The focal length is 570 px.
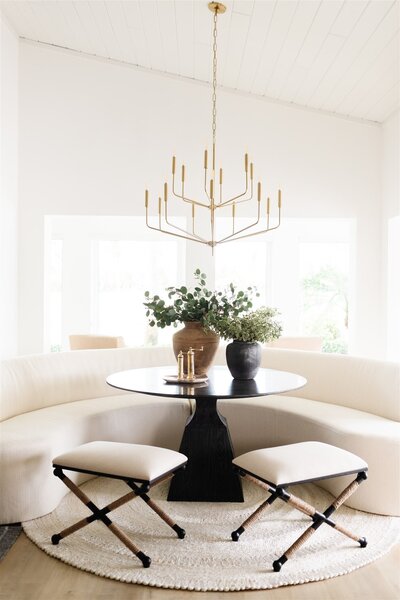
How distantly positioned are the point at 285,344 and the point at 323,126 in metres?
2.10

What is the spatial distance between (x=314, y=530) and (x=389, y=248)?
11.1 feet

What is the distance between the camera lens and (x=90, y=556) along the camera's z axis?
2.44 meters

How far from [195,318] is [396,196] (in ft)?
8.72

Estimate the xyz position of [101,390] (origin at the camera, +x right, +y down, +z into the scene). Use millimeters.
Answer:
(-683, 627, 3965)

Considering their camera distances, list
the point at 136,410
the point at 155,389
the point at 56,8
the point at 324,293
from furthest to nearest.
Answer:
the point at 324,293, the point at 56,8, the point at 136,410, the point at 155,389

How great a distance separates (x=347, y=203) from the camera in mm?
5430

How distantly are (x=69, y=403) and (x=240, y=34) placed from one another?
291 centimetres

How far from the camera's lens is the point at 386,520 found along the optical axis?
2.83m

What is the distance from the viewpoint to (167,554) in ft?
8.11

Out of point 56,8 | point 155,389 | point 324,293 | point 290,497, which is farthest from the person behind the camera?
point 324,293

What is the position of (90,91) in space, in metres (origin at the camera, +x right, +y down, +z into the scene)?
(-1.03, -1.97, 5.40)

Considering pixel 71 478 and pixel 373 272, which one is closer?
pixel 71 478

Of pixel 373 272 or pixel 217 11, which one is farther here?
pixel 373 272

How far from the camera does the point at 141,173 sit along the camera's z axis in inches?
213

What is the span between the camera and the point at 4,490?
2.79m

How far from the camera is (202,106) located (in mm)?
5434

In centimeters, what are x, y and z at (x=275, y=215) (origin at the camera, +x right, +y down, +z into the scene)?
(73, -82, 553)

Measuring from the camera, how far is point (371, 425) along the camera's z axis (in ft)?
10.4

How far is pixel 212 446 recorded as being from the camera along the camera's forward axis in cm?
313

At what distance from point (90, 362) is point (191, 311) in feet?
3.51

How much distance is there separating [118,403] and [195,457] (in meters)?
0.82

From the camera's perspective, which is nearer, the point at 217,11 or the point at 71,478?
the point at 71,478
